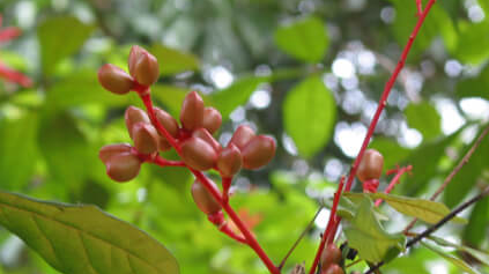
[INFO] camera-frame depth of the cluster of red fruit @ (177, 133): 31.4 cm
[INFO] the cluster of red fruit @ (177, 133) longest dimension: 5.6 cm
